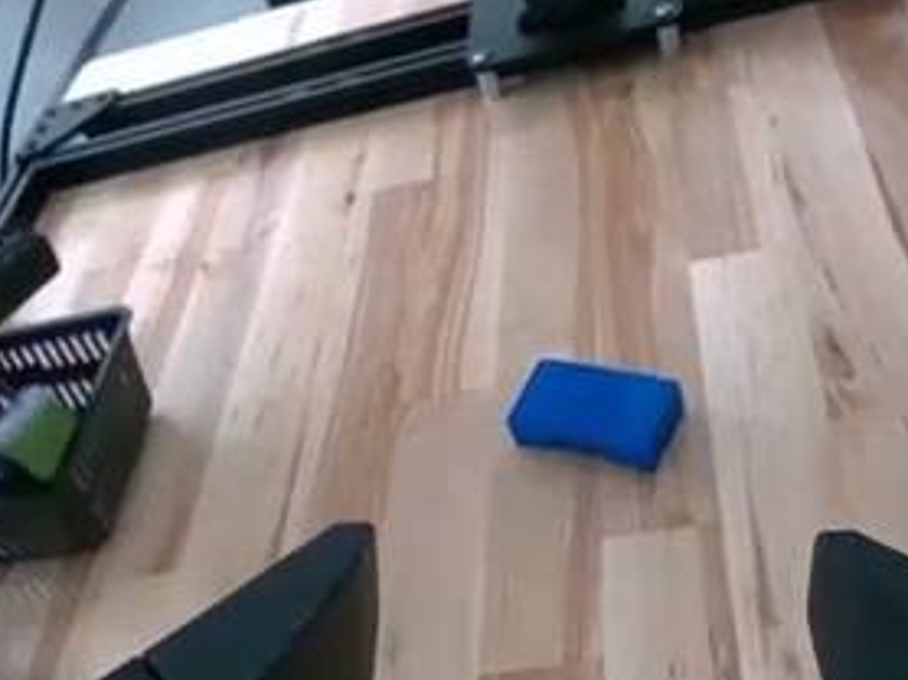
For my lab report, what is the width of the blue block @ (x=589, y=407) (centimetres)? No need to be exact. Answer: approximately 3 cm
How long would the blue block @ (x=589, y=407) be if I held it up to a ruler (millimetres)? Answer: approximately 61 mm
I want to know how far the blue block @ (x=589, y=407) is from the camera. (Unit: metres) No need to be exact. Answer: approximately 0.41 m
